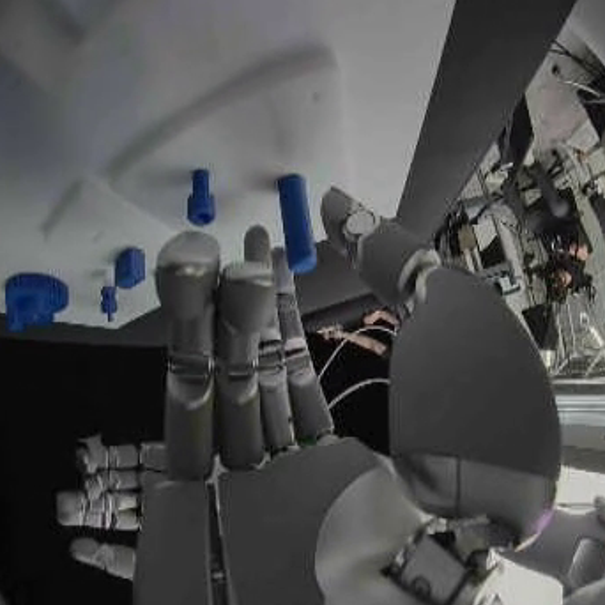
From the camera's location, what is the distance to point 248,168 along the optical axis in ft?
0.397

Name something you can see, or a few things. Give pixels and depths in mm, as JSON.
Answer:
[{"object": "shorter peg", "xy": [200, 197], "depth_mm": 105}, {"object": "tall blue peg", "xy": [296, 222], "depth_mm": 130}]

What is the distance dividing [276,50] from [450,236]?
1.322m

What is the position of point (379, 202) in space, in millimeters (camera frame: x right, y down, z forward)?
(69, -74, 201)

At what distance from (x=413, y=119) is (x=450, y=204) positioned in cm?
16.0

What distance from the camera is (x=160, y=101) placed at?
2.93 inches

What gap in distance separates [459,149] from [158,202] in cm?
21.3

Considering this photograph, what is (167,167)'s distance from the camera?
0.101 meters

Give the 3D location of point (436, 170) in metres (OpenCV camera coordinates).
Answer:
(0.112, -0.092, 0.170)

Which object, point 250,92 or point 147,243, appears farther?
point 147,243

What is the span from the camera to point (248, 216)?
0.165m

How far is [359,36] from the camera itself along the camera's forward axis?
0.070m

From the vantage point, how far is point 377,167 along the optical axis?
153mm

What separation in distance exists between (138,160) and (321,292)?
1.314 feet

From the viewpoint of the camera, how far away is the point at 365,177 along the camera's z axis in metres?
0.162

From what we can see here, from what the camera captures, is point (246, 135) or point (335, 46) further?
point (246, 135)

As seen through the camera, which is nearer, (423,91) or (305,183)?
(423,91)

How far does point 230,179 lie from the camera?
12.4 cm
